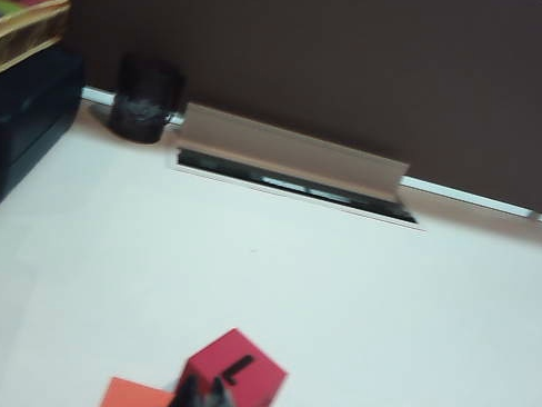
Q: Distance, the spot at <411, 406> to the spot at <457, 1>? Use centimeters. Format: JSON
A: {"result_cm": 55.6}
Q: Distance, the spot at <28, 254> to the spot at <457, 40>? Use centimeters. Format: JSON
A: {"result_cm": 64.5}
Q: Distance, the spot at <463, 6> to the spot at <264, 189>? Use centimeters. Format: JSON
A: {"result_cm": 38.4}
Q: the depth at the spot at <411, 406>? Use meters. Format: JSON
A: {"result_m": 0.440}
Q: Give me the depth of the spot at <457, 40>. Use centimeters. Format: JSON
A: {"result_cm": 75.2}
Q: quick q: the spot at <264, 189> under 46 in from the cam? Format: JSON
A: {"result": true}
